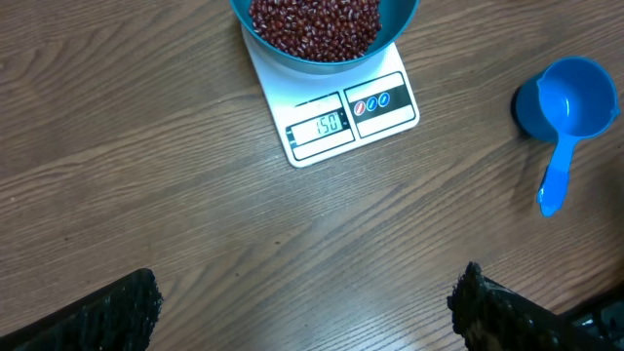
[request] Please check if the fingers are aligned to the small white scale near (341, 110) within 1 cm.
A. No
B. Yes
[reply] A
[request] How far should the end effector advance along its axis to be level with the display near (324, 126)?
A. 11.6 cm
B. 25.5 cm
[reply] B
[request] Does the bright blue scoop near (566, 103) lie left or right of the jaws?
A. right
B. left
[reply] A
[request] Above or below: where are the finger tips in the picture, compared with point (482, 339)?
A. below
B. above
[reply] B
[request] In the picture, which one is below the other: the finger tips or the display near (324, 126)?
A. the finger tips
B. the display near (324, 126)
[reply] A
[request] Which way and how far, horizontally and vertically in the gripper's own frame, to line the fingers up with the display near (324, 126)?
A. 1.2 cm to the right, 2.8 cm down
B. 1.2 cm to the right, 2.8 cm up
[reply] A
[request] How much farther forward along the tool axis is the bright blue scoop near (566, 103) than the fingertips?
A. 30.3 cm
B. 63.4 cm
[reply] A
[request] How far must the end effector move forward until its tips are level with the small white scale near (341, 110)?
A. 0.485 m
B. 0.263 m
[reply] B
